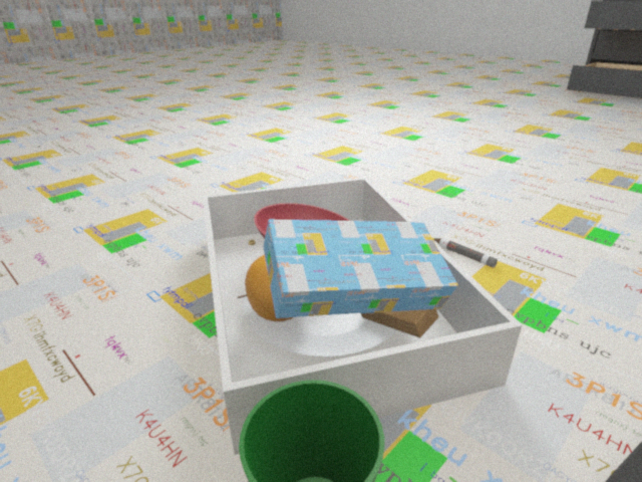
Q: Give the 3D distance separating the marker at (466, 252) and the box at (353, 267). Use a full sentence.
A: In the real scene, the marker at (466, 252) and the box at (353, 267) are separated by 28 centimeters, point to point.
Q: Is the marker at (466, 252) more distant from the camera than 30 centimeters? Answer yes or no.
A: Yes.
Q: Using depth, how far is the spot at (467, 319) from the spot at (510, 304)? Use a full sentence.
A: Measured point to point, the spot at (467, 319) and the spot at (510, 304) are 11 centimeters apart.
